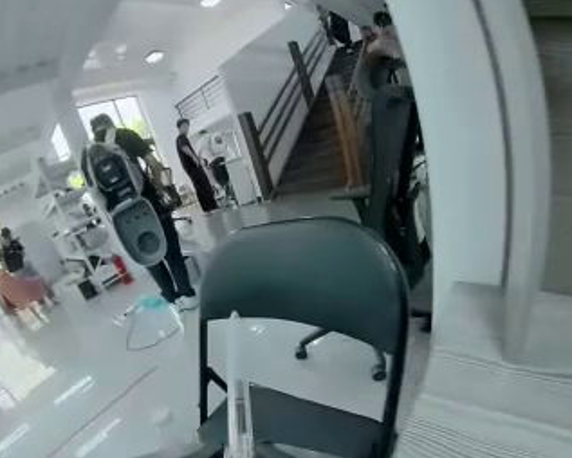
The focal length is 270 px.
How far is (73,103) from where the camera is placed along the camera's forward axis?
2.694 m

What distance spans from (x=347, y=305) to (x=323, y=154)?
3.651 meters

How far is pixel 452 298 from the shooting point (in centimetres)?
28.1

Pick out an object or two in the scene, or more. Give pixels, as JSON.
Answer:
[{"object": "pen", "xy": [239, 433]}]

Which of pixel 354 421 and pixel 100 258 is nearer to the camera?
pixel 354 421

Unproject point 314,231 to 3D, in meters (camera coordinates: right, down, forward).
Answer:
(0.046, 0.004, 0.442)

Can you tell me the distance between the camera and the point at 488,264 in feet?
0.940

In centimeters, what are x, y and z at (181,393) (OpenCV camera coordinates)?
(-52.9, 83.2, 113.9)

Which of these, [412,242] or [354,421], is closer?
[354,421]

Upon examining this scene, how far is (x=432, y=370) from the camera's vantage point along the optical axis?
19.1 cm

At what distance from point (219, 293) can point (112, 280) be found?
3.177 meters

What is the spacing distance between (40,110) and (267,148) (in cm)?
302.3

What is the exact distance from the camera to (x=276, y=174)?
417.3 cm

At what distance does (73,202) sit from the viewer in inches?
110.20

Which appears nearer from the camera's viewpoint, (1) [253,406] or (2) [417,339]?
(1) [253,406]

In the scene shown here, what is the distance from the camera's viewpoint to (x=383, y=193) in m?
0.832

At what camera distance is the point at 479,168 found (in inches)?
10.65

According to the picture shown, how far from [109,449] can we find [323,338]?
1231mm
